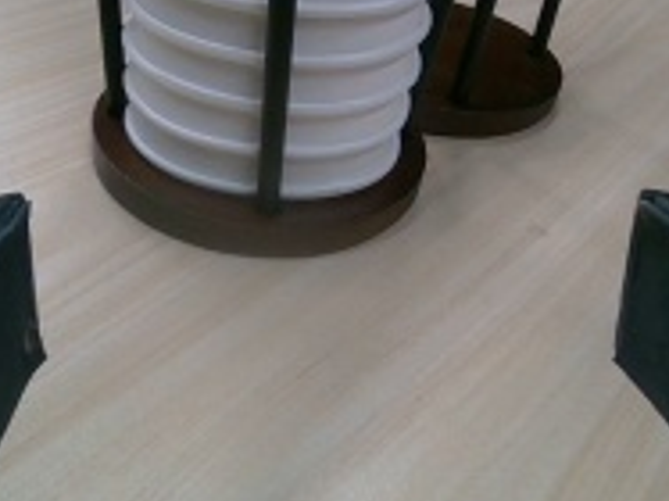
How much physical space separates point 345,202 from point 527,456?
0.08m

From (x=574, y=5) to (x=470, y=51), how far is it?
0.17m

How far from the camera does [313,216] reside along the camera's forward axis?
21.5 cm

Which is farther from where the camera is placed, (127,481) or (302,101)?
(302,101)

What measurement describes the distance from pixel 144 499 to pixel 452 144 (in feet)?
0.56

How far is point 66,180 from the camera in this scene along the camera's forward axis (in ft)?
0.74

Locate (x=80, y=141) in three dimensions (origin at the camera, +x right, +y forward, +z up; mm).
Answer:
(-83, 243, 35)

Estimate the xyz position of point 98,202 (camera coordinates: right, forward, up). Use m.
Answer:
(-0.069, 0.222, 0.014)

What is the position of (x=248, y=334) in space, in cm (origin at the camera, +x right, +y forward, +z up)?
(-2.2, 19.3, -2.0)

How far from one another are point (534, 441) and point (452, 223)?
7.9cm

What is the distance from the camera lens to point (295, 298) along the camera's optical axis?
8.09 inches

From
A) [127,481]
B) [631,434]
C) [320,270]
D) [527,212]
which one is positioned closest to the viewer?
[127,481]

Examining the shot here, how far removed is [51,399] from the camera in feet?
0.55

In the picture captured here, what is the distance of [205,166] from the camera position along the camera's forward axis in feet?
0.69

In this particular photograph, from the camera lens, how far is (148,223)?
21.7 centimetres

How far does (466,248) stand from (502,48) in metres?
0.12

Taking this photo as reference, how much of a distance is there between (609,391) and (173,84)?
0.439 ft

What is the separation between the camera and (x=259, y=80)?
19.2cm

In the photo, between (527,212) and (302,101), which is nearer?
(302,101)

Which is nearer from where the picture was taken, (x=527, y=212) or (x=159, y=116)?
(x=159, y=116)

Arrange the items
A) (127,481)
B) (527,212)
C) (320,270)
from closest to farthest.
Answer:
(127,481) < (320,270) < (527,212)

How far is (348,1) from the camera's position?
0.18 m

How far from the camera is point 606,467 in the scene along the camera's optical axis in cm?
18.3
